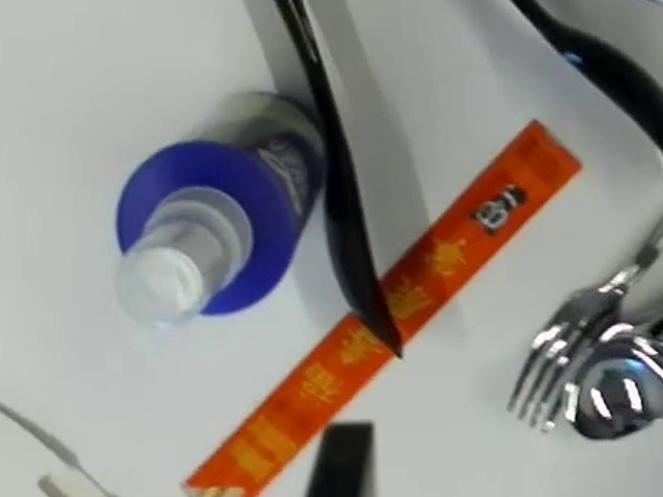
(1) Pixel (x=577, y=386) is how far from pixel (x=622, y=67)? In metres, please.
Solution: 0.134
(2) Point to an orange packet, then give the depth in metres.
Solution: (x=313, y=392), 0.480 meters
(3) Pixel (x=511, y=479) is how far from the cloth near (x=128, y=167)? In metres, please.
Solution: Not in this picture
